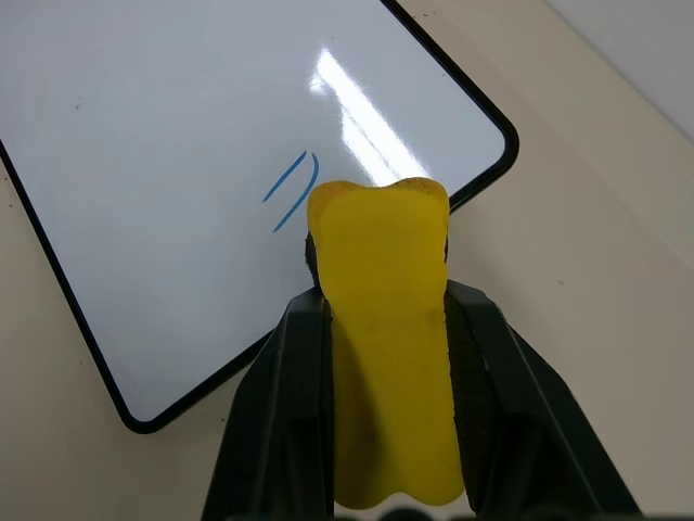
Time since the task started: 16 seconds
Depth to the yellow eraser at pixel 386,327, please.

The yellow eraser at pixel 386,327 has a depth from the camera of 8.7 centimetres.

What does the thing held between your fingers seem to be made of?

Foam or sponge

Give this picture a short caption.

Gripper holding a yellow sponge over a whiteboard

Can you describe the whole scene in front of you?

My black gripper fingers are holding a yellow, sponge-like block over a whiteboard with a black border. The board has two short blue strokes on it and a bright reflection near one corner. It rests on a plain beige surface.

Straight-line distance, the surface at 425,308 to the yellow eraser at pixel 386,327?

distance from the surface at 425,308 to the yellow eraser at pixel 386,327 is roughly 0.9 centimetres

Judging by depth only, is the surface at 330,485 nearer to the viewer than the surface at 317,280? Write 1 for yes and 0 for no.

1

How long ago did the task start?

The task started 16 seconds ago.

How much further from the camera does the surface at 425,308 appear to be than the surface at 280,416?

From the camera, the surface at 425,308 is more distant than the surface at 280,416 by 2.7 centimetres.

